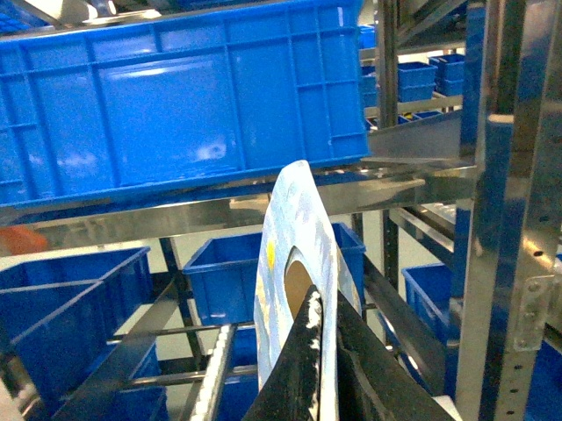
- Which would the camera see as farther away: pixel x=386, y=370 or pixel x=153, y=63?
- Pixel x=153, y=63 sits farther back.
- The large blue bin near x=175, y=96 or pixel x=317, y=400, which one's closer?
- Looks like pixel x=317, y=400.
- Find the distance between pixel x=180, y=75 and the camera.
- Estimated at 35.4 centimeters.
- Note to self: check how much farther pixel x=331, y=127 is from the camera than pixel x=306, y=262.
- Close to 25.5 centimeters.
